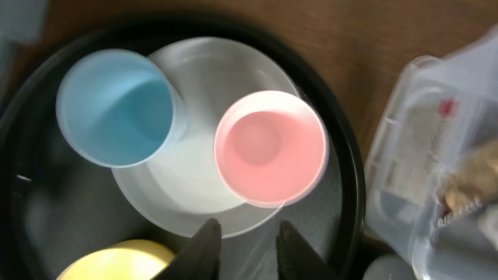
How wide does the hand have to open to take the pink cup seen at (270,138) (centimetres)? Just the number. 7.7
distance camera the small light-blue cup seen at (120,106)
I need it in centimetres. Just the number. 22.1
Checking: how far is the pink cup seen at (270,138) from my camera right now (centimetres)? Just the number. 25.1
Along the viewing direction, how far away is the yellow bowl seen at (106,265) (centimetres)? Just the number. 23.2
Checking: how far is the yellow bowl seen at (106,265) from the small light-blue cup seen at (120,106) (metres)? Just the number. 0.148
